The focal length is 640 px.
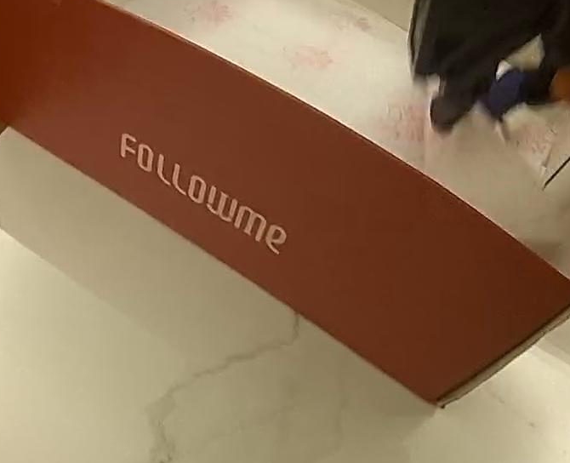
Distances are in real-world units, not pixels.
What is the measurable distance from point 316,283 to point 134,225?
0.302ft

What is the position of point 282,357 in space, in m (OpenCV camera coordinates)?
(-0.001, 0.054, 0.274)

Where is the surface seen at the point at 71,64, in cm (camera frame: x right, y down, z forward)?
(-8.4, -7.1, 24.3)

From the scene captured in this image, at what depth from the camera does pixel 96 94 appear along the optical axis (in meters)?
0.248

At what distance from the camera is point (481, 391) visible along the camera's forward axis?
29.2cm

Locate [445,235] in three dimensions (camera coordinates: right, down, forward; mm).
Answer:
(52, 0, 203)

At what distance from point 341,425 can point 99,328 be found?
11.1cm

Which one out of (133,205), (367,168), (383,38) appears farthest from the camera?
(383,38)

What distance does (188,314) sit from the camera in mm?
273

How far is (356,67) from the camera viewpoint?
400mm

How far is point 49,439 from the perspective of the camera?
22.6 cm

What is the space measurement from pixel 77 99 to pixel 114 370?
11.6 cm

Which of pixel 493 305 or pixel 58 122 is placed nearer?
pixel 493 305

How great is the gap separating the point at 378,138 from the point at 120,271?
0.559 ft

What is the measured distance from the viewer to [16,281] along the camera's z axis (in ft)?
0.856

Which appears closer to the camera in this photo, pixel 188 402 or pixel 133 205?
pixel 188 402

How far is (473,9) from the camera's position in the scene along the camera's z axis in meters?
0.177

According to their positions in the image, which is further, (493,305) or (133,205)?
(133,205)

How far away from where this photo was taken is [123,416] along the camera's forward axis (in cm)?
24.0

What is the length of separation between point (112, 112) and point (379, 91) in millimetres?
193

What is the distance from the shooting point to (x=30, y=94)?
274 millimetres

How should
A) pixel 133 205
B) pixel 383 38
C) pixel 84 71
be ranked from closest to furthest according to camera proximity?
pixel 84 71, pixel 133 205, pixel 383 38

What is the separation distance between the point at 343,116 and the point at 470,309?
0.181m
